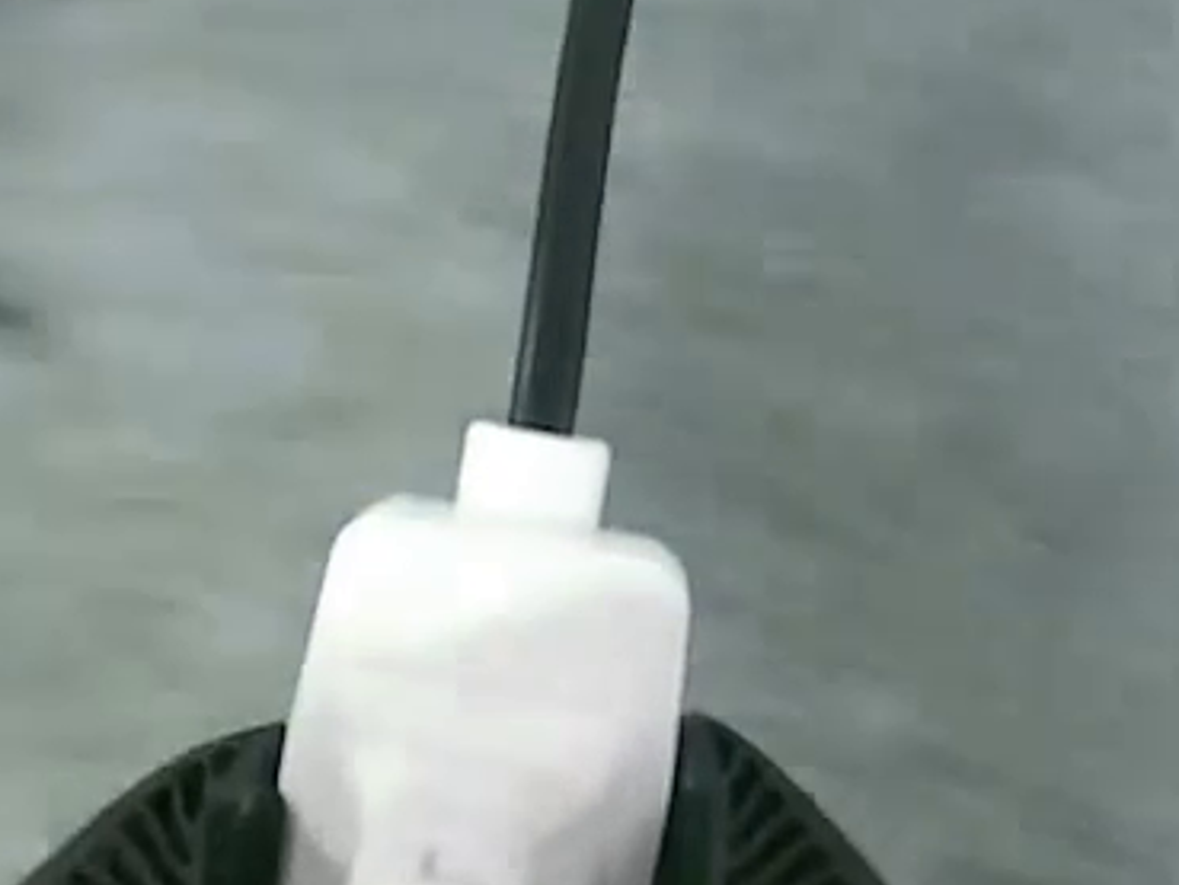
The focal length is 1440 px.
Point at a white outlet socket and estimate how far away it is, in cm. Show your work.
Location: (480, 707)
Endpoints: (281, 758), (662, 825)
Size in pixels = √((662 − 281)² + (825 − 758)²) = 387 px
Physical size ≈ 3.2 cm
Depth = focal length × physical size ÷ size in pixels = 1440 × 3.2 ÷ 387 = 11.9 cm
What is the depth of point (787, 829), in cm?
11.2
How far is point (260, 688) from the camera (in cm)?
20.4
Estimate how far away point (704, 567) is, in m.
0.207
